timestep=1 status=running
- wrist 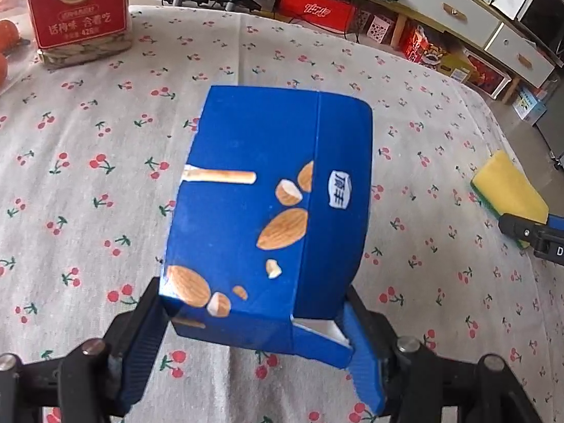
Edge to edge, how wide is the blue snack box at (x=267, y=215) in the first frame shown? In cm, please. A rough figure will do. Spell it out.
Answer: seven centimetres
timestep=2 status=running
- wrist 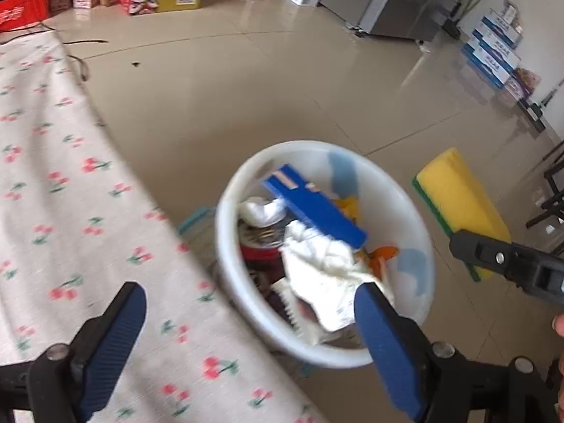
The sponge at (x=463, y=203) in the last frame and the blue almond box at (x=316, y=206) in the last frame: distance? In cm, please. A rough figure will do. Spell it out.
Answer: nine centimetres
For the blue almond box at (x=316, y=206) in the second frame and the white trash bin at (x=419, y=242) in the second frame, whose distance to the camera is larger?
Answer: the white trash bin
